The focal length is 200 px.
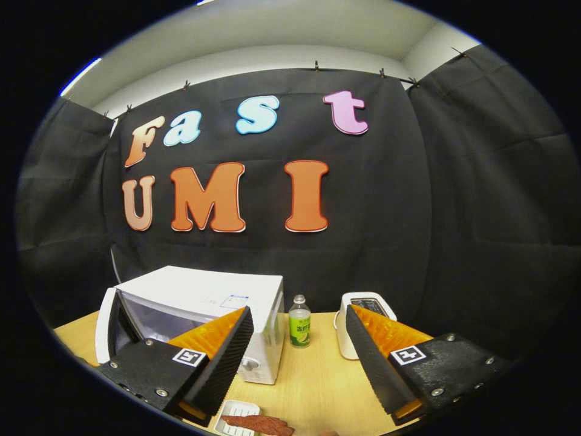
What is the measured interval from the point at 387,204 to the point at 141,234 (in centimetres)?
110.9

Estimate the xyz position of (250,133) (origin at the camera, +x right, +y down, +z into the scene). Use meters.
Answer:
(-0.172, -0.402, 0.731)

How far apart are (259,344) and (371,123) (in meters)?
0.941

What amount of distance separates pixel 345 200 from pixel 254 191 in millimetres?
351

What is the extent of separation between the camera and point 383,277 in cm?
69.7

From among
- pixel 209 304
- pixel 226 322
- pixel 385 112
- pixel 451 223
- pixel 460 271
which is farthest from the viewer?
pixel 385 112

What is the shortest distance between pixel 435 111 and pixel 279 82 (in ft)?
2.557

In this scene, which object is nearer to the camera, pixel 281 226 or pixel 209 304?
pixel 209 304

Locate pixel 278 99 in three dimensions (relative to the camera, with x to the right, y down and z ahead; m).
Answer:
(-0.063, -0.615, 0.726)

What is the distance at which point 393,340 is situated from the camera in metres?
0.078

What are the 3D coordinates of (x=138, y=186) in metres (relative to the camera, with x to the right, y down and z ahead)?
(-0.745, -0.177, 0.717)

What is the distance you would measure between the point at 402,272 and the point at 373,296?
11.21 inches

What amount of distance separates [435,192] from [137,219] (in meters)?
1.391

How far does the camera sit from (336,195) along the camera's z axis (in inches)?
28.03

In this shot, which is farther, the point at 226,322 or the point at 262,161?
the point at 262,161

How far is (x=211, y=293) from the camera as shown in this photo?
38.3cm

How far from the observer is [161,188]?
2.411 ft

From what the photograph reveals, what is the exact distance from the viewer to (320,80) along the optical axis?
0.719 m

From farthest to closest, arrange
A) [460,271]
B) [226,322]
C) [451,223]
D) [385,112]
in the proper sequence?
[385,112] > [451,223] > [460,271] > [226,322]

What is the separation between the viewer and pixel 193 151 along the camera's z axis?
740 mm

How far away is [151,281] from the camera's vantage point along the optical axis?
1.343 feet

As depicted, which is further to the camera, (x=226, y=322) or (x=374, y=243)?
(x=374, y=243)

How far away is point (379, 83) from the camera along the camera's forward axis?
71.1 cm
